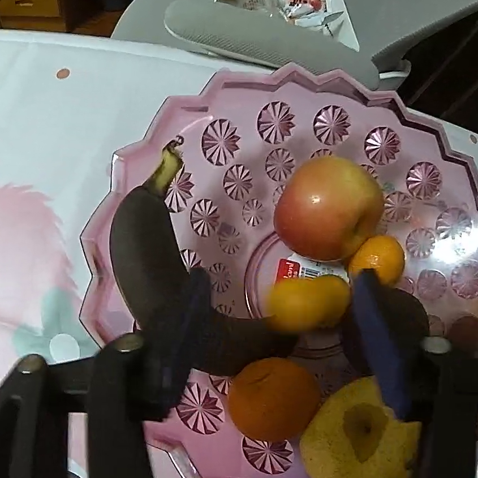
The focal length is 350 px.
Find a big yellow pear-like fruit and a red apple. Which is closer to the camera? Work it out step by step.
Big yellow pear-like fruit: pixel (357, 453), depth ~ 10.9 cm
Red apple: pixel (328, 207), depth ~ 19.6 cm
Compare the depths: 10.9 < 19.6
Answer: big yellow pear-like fruit
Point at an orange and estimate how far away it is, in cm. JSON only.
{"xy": [275, 396], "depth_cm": 13.7}
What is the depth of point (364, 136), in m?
0.256
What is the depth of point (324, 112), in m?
0.246
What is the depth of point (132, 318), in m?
0.140
